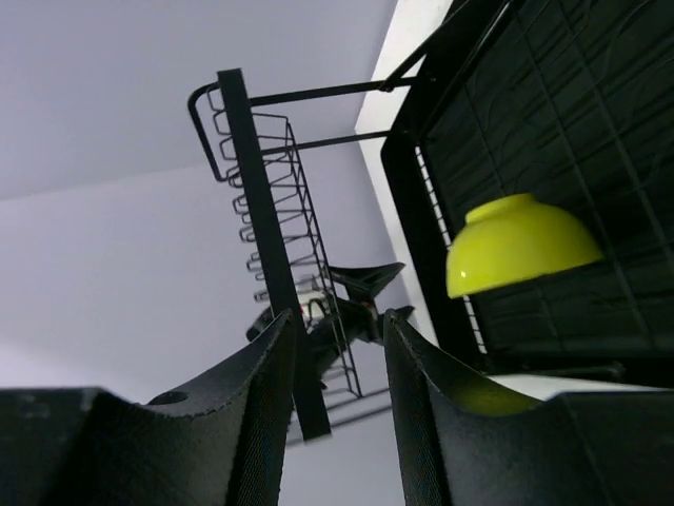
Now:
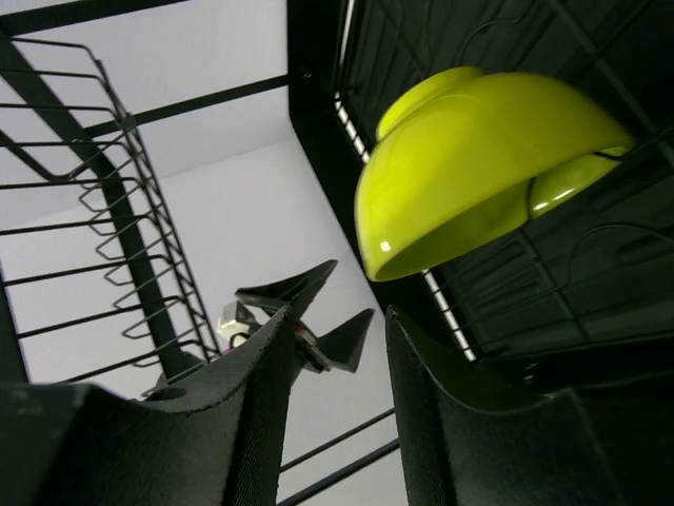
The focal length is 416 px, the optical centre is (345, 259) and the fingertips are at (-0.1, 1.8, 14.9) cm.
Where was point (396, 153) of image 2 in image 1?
[479, 239]
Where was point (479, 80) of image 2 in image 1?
[535, 207]
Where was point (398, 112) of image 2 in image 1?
[483, 211]
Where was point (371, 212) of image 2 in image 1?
[458, 267]
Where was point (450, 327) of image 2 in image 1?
[471, 327]
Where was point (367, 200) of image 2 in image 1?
[455, 262]
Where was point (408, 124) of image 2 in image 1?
[489, 224]
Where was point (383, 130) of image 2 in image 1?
[470, 218]
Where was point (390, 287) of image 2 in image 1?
[434, 292]
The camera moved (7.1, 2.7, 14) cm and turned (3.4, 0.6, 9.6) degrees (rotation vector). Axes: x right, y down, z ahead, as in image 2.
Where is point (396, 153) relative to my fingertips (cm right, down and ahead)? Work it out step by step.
In image 1: (479, 239)
Lens distortion: small
With the camera's turn undone = (479, 239) rotated by (-3.4, -0.6, -9.6) degrees = (471, 242)
Disparity in y = 242 − 153 = 89 px
Pixels from centre = 242 − 259 = -17 px
Depth = (focal length × move down − pixels from centre × move ahead) ÷ disparity = (416 × 2.7 − (-17) × 14) ÷ 89 = (1123.2 − (-238)) ÷ 89 = 1361.2 ÷ 89 = 15.3 cm
Right of the camera = (x − centre x) × depth ÷ focal length = (396 − 345) × 15.3 ÷ 416 = 1.9 cm
Down from the camera = (y − centre y) × depth ÷ focal length = (153 − 259) × 15.3 ÷ 416 = -3.9 cm
Offset = (right, down, depth) − fingertips = (1.9, -3.9, 15.3) − (-0.1, 1.8, 14.9) = (2.0, -5.7, 0.4) cm
Between the fingers? no
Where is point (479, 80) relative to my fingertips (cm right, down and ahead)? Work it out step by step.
In image 1: (535, 207)
Lens distortion: small
With the camera's turn undone = (535, 207) rotated by (-3.4, -0.6, -9.6) degrees = (519, 202)
Disparity in y = 202 − 80 = 122 px
Pixels from centre = 202 − 259 = -57 px
Depth = (focal length × move down − pixels from centre × move ahead) ÷ disparity = (416 × 2.7 − (-57) × 14) ÷ 122 = (1123.2 − (-798)) ÷ 122 = 1921.2 ÷ 122 = 15.7 cm
Right of the camera = (x − centre x) × depth ÷ focal length = (479 − 345) × 15.7 ÷ 416 = 5.1 cm
Down from the camera = (y − centre y) × depth ÷ focal length = (80 − 259) × 15.7 ÷ 416 = -6.8 cm
Offset = (right, down, depth) − fingertips = (5.1, -6.8, 15.7) − (-0.1, 1.8, 14.9) = (5.2, -8.6, 0.8) cm
Between the fingers? no
